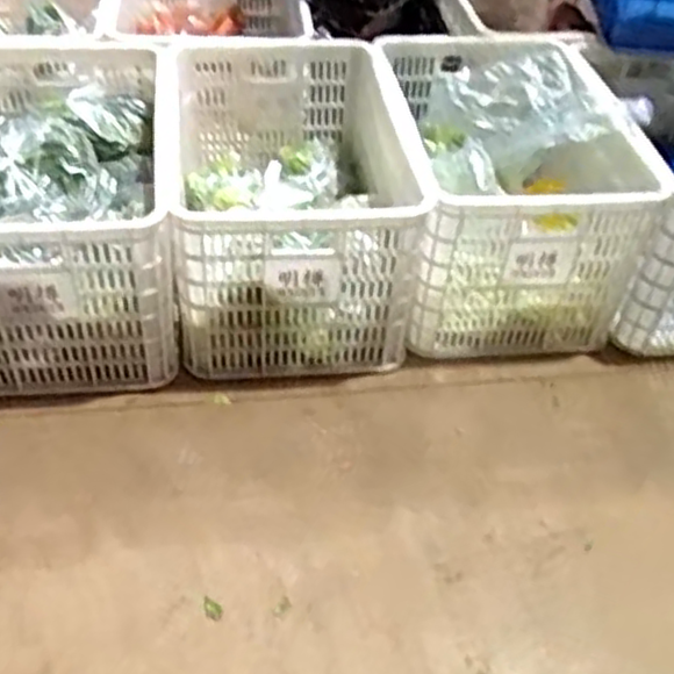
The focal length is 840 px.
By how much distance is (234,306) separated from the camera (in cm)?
131.4

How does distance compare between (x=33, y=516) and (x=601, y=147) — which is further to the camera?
(x=601, y=147)

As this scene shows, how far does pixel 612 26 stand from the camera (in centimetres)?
187.7

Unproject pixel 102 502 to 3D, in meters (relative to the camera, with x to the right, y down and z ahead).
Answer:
(-0.352, 0.249, 1.242)

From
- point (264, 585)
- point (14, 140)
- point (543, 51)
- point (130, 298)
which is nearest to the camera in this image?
point (264, 585)

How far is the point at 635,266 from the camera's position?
57.54 inches

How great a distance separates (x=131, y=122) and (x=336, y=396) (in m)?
0.615

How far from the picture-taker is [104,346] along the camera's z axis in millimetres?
1312

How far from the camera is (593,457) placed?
4.422 ft

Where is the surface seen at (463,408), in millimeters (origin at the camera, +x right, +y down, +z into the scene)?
(207, 118, 1376)

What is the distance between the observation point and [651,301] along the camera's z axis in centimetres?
147.7

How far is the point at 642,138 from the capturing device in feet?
4.847

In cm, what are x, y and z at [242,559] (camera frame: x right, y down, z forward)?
(-13.4, 31.6, 117.2)

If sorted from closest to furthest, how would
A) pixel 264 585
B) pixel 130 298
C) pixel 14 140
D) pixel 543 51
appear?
pixel 264 585, pixel 130 298, pixel 14 140, pixel 543 51

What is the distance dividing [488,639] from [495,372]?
0.488 m

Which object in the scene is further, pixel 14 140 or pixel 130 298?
pixel 14 140

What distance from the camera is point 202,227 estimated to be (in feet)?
3.969

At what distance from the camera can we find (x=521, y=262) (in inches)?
54.68

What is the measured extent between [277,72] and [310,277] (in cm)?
54.0

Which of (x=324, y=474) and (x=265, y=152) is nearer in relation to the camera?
(x=324, y=474)

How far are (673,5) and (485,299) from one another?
0.766 metres

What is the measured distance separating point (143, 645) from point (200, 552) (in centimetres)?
16.5

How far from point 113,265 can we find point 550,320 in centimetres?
74.8
